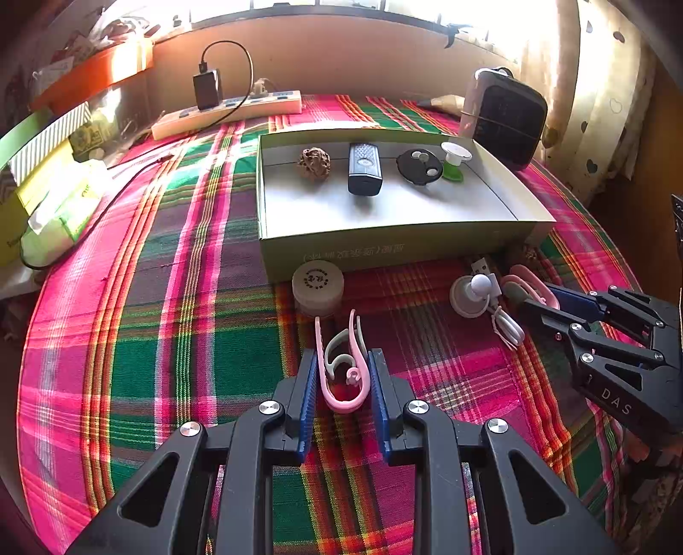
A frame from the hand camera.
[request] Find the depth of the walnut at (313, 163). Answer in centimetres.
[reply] 19.7 centimetres
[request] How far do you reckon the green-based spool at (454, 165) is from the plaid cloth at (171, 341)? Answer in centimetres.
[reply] 28.7 centimetres
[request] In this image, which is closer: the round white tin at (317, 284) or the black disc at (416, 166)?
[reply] the round white tin
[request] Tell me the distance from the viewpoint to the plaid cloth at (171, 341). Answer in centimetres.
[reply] 12.8 centimetres
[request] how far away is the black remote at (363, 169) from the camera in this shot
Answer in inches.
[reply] 7.6 inches
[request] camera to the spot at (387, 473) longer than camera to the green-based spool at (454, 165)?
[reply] no
